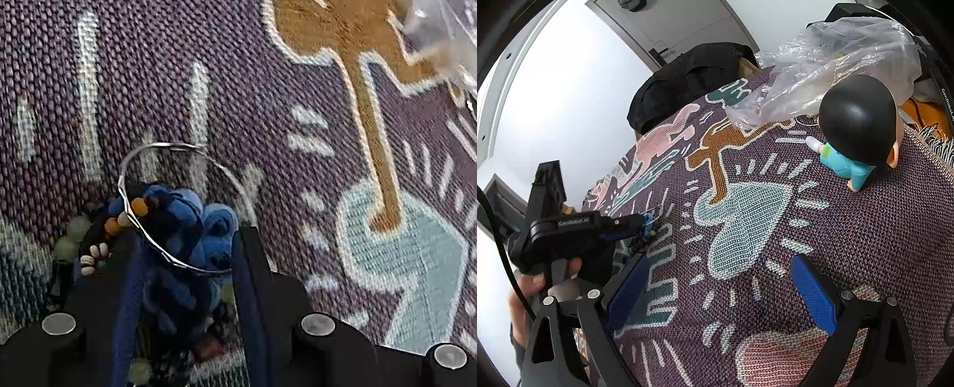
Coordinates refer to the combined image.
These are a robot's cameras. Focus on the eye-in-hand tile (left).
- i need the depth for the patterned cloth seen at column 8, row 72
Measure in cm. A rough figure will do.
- ~12 cm
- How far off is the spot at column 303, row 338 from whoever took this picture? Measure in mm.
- ~81 mm
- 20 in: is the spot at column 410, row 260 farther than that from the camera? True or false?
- false
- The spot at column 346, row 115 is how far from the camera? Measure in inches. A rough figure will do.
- ~8 in
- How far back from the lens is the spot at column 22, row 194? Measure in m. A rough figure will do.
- ~0.12 m
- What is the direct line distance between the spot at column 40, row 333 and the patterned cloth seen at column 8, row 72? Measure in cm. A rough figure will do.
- ~9 cm
